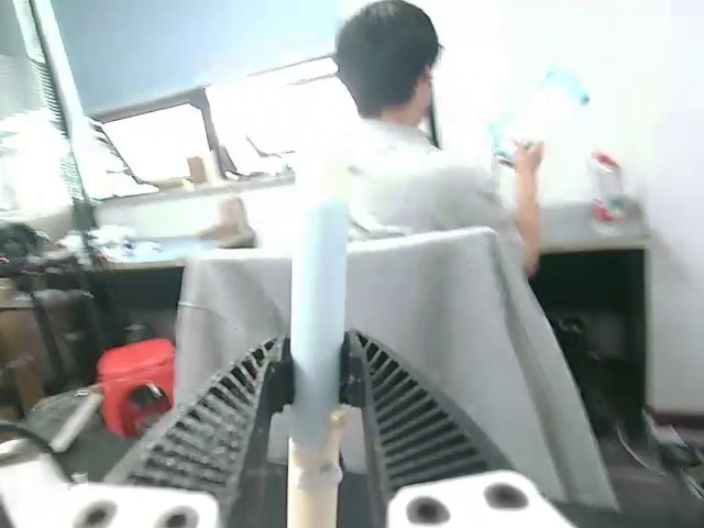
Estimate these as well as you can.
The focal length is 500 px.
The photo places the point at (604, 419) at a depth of 5 ft.
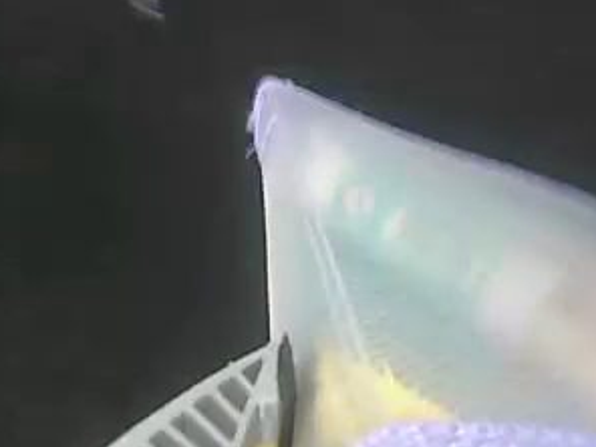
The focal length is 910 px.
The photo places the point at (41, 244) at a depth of 1 ft.
